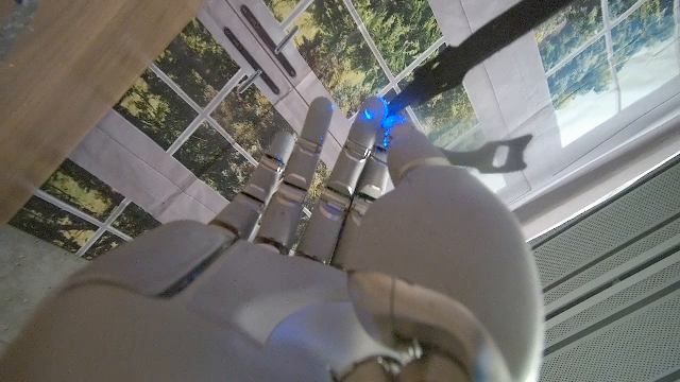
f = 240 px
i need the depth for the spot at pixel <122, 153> Depth: 0.481 metres.
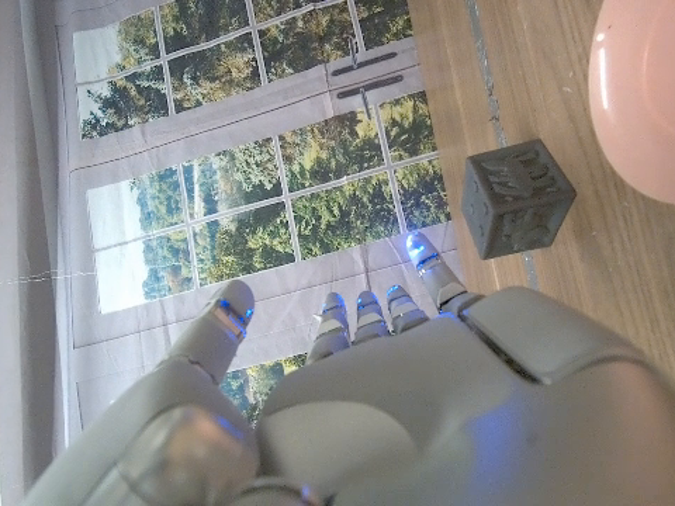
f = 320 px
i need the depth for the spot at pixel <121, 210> Depth: 0.641 metres.
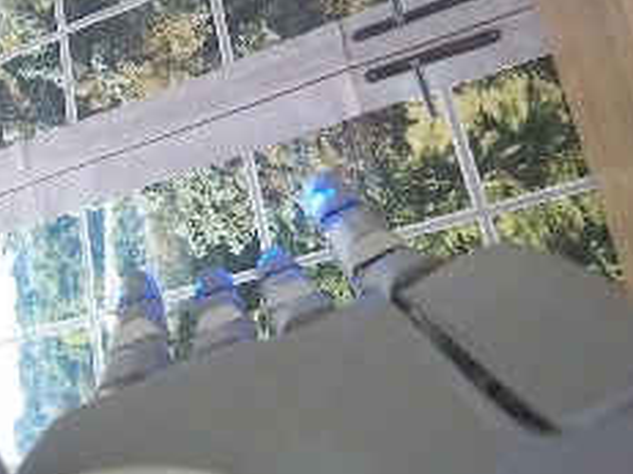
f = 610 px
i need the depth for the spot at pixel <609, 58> Depth: 0.468 metres.
